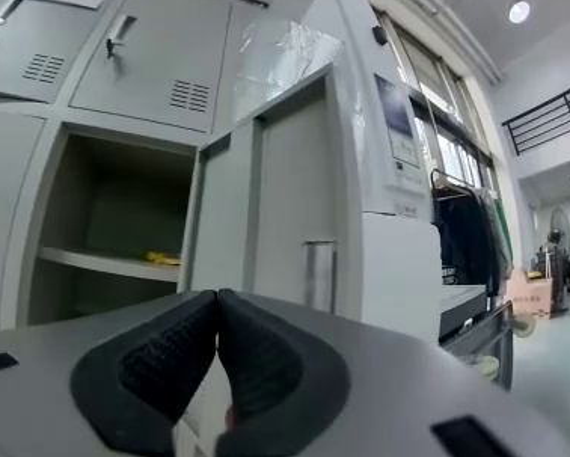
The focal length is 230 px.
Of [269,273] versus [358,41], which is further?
[358,41]

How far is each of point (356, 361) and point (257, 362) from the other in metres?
0.043

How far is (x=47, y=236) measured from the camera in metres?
0.251

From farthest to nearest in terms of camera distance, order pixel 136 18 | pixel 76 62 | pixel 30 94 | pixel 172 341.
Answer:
1. pixel 136 18
2. pixel 76 62
3. pixel 30 94
4. pixel 172 341

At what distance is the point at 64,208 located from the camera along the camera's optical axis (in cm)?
30.4

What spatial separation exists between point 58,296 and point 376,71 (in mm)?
2178

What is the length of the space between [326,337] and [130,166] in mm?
559

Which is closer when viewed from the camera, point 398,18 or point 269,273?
point 269,273

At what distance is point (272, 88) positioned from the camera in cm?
48.4

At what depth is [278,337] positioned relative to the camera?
82 mm

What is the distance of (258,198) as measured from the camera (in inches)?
9.60

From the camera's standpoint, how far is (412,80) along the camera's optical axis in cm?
257.1

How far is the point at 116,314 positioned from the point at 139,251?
644mm

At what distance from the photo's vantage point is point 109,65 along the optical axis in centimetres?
26.0

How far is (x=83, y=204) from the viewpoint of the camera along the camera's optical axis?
429 mm

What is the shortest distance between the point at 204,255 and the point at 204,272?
0.076 ft

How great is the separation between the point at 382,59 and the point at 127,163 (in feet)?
7.098

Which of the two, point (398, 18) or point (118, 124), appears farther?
point (398, 18)

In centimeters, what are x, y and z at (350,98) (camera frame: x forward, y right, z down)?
(66.2, 22.6, -39.2)

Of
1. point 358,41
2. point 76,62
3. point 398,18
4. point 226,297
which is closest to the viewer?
point 226,297

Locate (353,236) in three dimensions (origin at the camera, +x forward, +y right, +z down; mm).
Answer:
(173, 50, 6)

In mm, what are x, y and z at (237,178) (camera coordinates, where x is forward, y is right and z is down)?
(264, -55, -58)

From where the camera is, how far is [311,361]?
6.8cm
